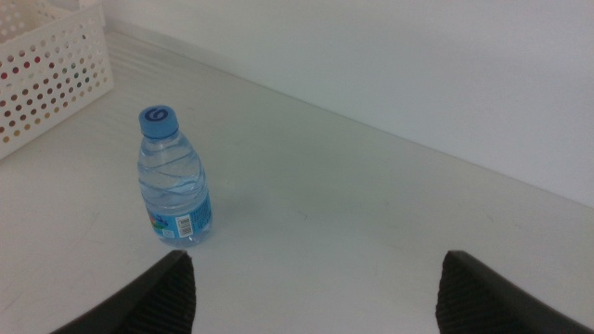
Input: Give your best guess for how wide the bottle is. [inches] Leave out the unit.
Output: 2.4
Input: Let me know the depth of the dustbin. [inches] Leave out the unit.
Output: 21.6
